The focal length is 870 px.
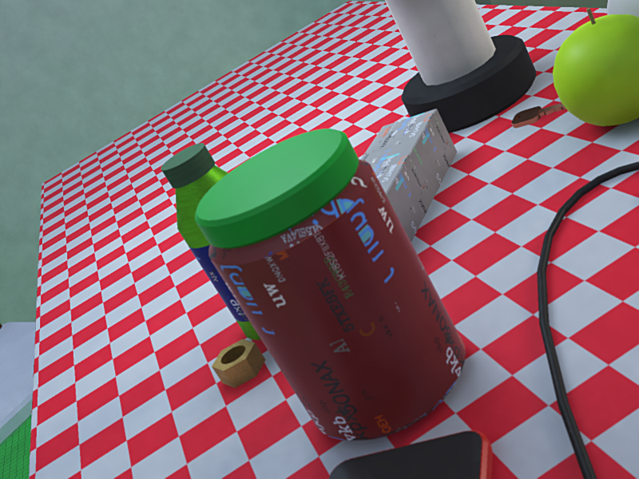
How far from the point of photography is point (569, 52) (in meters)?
0.54

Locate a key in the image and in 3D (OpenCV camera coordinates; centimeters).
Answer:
(533, 115), at (15.6, -9.0, 63.2)

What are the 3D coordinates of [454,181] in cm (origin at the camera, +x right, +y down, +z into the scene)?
(9.5, -4.1, 60.9)

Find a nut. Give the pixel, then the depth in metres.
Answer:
(239, 363), 0.505 metres

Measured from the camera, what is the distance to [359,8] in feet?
4.36

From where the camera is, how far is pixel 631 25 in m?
0.53

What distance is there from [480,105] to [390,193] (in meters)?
0.16

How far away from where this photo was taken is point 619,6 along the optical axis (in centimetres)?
60.1

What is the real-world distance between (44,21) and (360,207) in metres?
2.64

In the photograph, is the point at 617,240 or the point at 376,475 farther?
the point at 617,240

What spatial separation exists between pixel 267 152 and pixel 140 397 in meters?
0.22

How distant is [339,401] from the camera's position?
15.34 inches

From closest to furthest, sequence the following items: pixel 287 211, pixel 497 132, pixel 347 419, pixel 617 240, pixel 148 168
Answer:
1. pixel 287 211
2. pixel 347 419
3. pixel 617 240
4. pixel 497 132
5. pixel 148 168

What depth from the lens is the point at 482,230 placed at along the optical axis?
1.733ft

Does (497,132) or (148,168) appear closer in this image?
(497,132)

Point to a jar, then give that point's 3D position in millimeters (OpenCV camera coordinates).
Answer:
[332, 286], at (6, 20, 363)

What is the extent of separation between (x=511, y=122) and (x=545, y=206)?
0.14 m

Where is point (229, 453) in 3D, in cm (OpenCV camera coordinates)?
(-4.7, 11.2, 45.3)

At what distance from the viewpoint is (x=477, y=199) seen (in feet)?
1.86

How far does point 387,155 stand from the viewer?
602 millimetres
